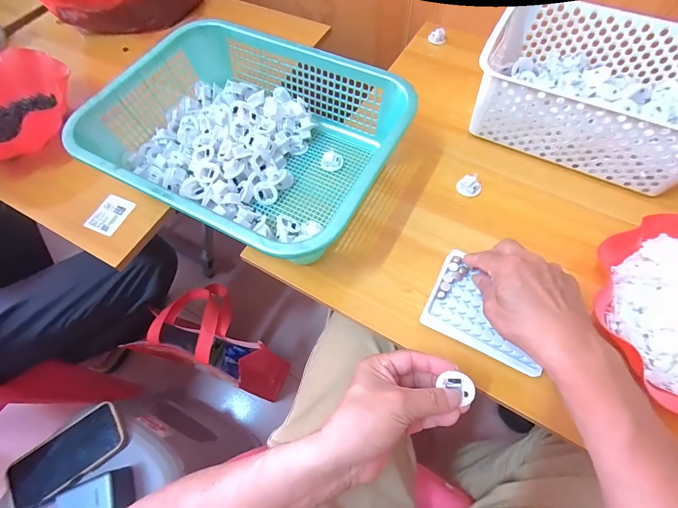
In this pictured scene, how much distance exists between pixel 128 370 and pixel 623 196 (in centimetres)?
117.8

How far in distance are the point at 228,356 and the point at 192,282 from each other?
32.7 centimetres

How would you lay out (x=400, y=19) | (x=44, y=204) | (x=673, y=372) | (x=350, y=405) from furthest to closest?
(x=400, y=19) > (x=44, y=204) > (x=673, y=372) > (x=350, y=405)

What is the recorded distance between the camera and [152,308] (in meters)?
0.63

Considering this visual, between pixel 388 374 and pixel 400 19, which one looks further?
pixel 400 19

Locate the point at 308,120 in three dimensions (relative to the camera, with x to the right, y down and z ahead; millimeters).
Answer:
(-47, -205, 498)

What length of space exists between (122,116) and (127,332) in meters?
0.43

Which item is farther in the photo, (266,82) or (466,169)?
(266,82)

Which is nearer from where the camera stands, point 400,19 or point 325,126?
point 325,126

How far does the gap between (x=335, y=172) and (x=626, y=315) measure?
1.298ft

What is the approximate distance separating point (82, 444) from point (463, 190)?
70.2cm

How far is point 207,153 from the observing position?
46.6 cm

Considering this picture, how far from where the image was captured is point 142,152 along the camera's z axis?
0.49 m

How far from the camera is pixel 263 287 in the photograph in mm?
911

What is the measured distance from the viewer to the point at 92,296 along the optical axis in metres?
0.55

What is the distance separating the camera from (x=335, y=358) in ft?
1.42

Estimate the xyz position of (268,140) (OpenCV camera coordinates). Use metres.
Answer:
(-0.100, -0.162, 0.467)

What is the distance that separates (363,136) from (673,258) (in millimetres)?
406

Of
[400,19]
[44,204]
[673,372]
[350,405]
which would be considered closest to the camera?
[350,405]

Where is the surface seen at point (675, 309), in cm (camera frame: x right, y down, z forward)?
(35.9, 6.0, 34.8)

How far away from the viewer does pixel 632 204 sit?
0.46 m

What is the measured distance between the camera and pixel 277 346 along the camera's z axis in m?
0.90

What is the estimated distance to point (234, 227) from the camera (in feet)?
1.10
